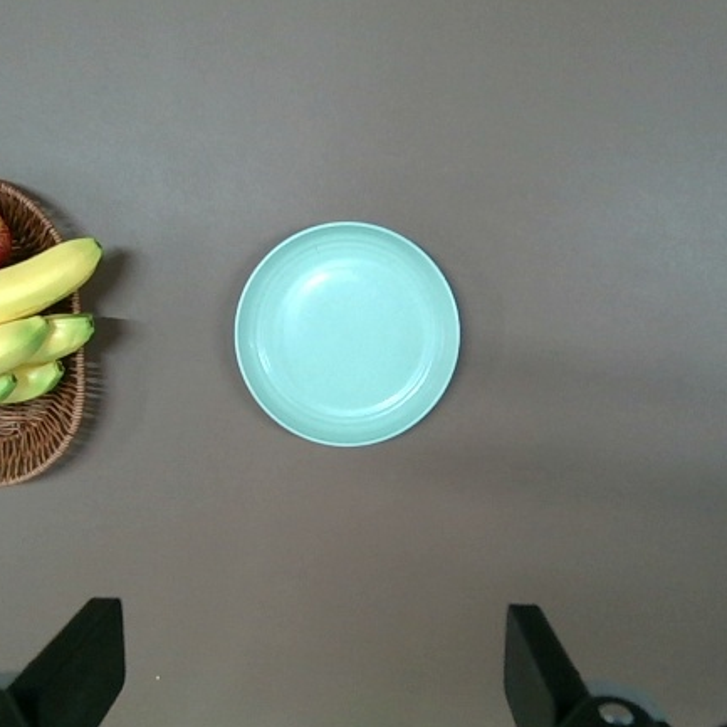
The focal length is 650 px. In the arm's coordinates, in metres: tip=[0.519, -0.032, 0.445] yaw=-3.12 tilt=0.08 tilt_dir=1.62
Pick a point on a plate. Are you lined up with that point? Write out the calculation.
Plate: pixel (345, 316)
Going straight down, the gripper lands at: (344, 382)
Error right in the picture ≈ 0.002 m
Error up in the picture ≈ 0.061 m
Picture right, in the arm's axes = (cos(yaw), sin(yaw)) = (cos(-3.12), sin(-3.12)) = (-1.000, -0.022)
Picture up, in the arm's axes = (-sin(yaw), cos(yaw)) = (0.022, -1.000)
Move = error right × picture right + error up × picture up = 0.002 × (-1.000, -0.022) + 0.061 × (0.022, -1.000) = (-0.001, -0.061) m
New position = tip + move = (0.519, -0.032) + (-0.001, -0.061) = (0.518, -0.093) m
Length of the move = √((-0.001)² + (-0.061)²) = 0.061 m
Lined up (within 0.02 m)? 0.061 ≥ 0.02, so no
